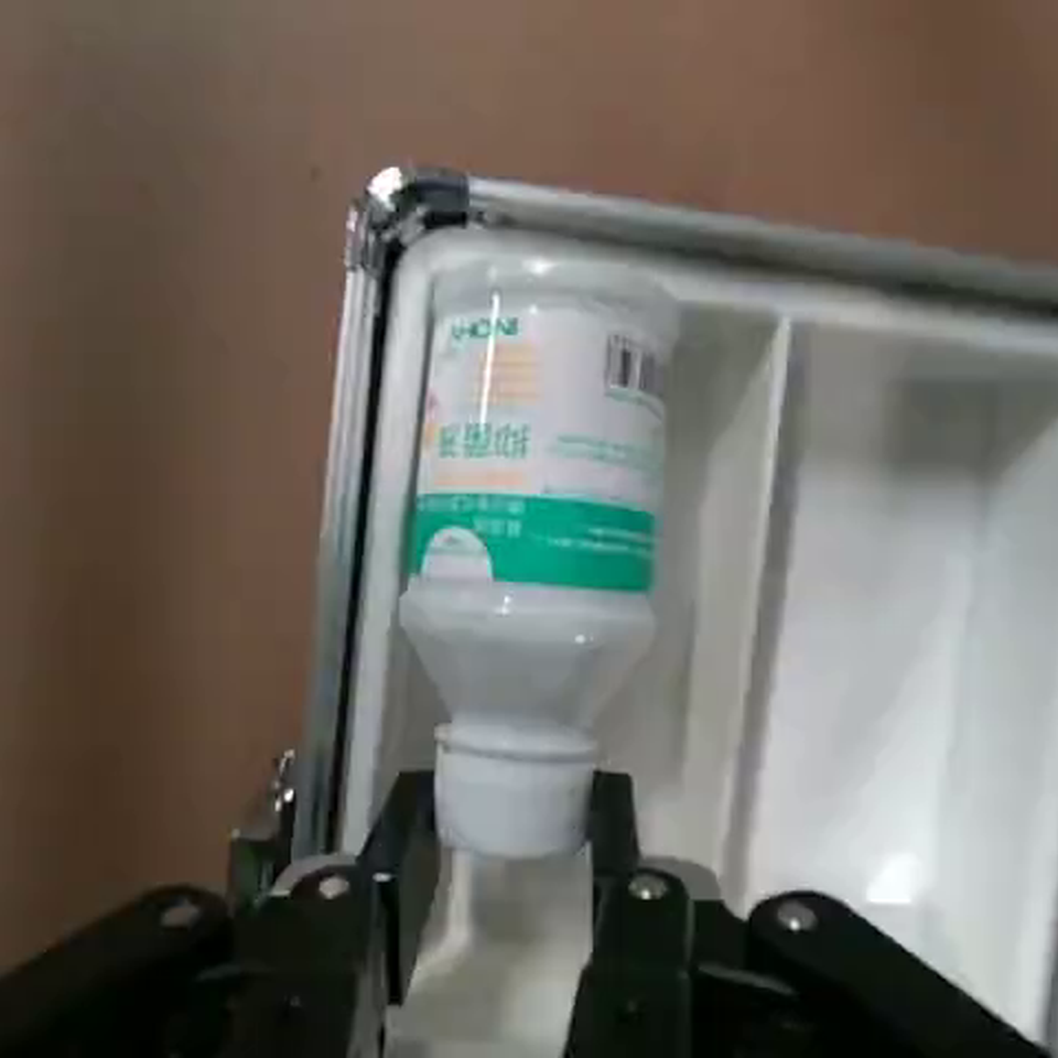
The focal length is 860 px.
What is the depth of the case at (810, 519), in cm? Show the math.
Physical size ≈ 14.5 cm
Edge pixels: (750, 903), (855, 239)
Size in pixels = √((855 - 750)² + (903 - 239)²) = 672 px
Distance = focal length × physical size / size in pixels = 860 × 14.5 / 672 = 18.6 cm
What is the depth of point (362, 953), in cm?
9.8
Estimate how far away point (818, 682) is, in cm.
19.6
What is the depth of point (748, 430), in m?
0.17
